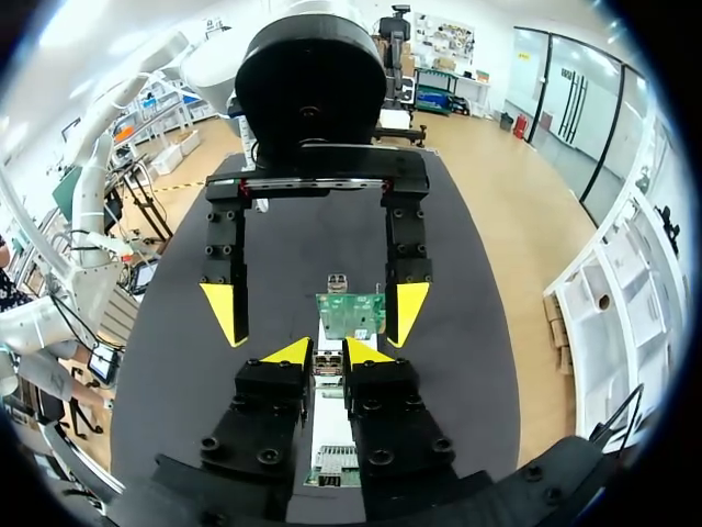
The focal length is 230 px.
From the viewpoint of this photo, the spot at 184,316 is 13 inches away.
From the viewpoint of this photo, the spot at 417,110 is 114 inches away.
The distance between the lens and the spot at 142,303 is 14 inches.
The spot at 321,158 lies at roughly 5 inches from the camera.
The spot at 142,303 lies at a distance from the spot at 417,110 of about 151 inches.
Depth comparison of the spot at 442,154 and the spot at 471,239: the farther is the spot at 442,154.
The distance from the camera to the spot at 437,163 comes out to 22 inches.
